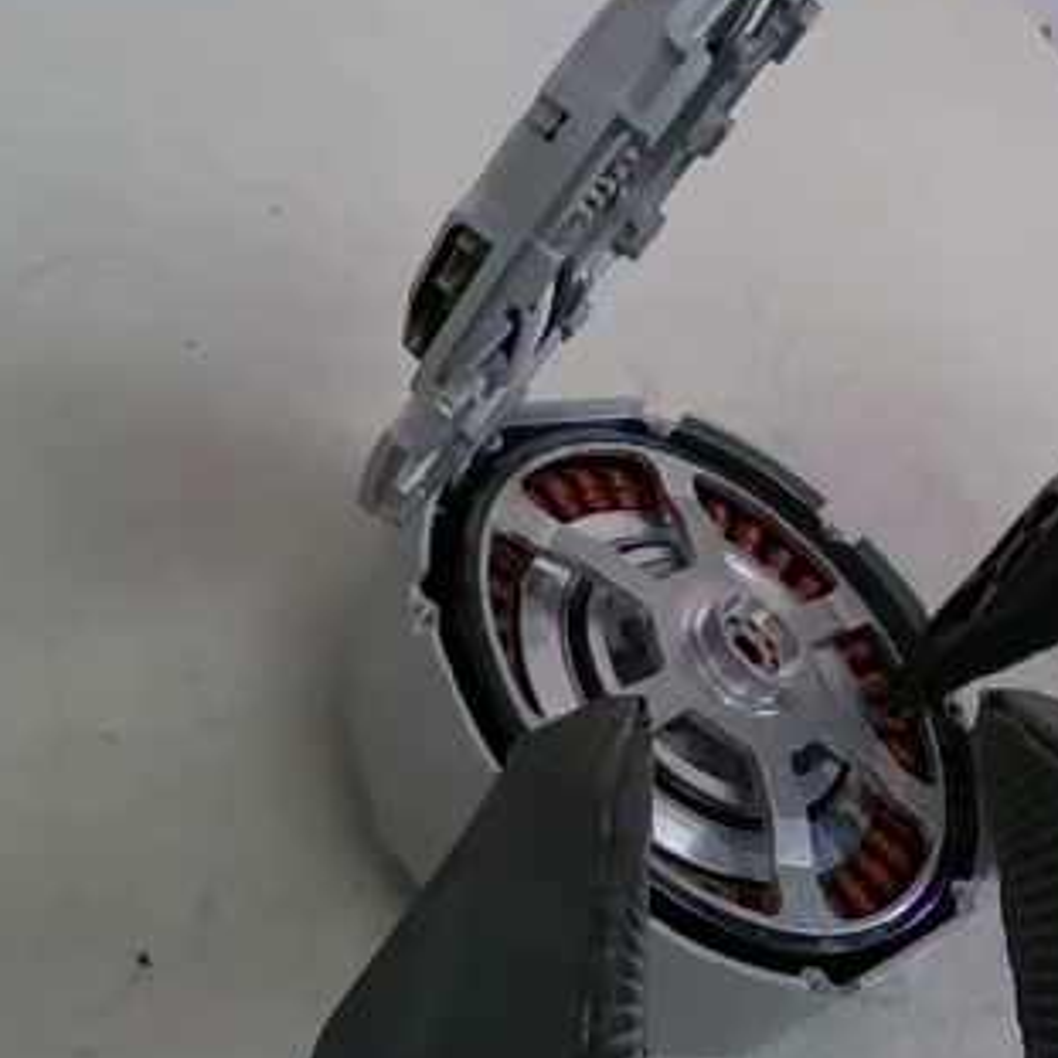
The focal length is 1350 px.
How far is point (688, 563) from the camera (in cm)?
19.7
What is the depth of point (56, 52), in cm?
22.0
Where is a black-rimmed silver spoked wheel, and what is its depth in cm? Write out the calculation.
Pixel: (637, 573)
Edge pixels: (534, 456), (913, 915)
Size in pixels = √((913 - 534)² + (915 - 456)²) = 595 px
True size ≈ 8.1 cm
Distance = focal length × true size / size in pixels = 1350 × 8.1 / 595 = 18.4 cm
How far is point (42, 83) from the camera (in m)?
0.214
